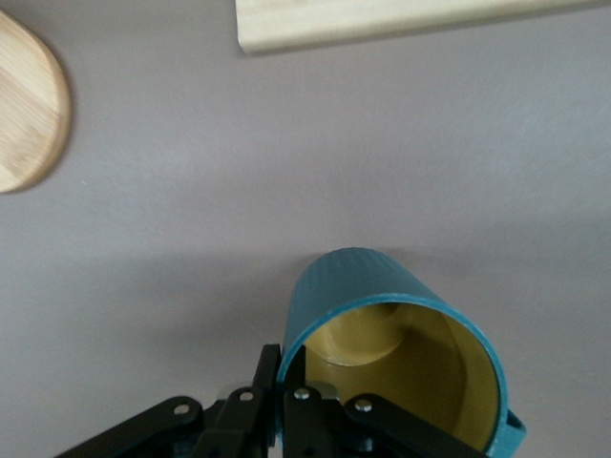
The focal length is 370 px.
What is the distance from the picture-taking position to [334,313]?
5.13 inches

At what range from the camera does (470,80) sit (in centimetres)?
23.9

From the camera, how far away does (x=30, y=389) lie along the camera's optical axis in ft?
1.019

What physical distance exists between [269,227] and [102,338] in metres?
0.167

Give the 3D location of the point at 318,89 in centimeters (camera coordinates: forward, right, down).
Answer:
(25.1, 0.7, -9.6)

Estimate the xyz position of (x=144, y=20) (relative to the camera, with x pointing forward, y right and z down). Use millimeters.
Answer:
(273, -122, -157)

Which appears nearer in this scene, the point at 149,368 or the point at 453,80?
the point at 453,80

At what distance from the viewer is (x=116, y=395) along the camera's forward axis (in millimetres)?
297

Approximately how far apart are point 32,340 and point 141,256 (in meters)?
0.127

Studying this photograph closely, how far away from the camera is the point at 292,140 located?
257mm

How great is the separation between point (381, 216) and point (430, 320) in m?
0.081

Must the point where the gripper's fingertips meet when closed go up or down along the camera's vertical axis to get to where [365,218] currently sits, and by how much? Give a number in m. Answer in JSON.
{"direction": "up", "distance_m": 0.068}

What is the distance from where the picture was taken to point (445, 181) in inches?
9.68

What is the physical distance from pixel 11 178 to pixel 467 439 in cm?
34.2

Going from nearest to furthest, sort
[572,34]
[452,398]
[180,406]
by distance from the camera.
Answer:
[180,406], [452,398], [572,34]

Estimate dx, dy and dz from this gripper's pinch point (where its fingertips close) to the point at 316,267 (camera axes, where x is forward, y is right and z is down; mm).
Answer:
(65, 16, -37)

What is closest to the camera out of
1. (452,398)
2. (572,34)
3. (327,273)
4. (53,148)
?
(452,398)

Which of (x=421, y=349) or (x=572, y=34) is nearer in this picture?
(x=421, y=349)

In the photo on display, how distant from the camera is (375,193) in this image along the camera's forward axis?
0.832 ft

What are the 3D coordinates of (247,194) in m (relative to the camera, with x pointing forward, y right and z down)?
(0.265, -0.043, -0.026)

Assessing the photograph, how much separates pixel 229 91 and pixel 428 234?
0.566 feet

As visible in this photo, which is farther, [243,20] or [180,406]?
[243,20]

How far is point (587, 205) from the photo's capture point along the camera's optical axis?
0.234 meters

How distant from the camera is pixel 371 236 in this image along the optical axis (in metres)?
0.256

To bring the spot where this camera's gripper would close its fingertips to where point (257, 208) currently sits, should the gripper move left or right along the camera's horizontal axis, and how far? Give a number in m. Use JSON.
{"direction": "left", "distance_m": 0.025}

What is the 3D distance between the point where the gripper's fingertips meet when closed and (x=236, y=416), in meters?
0.059

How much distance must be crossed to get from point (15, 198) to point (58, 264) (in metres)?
0.064
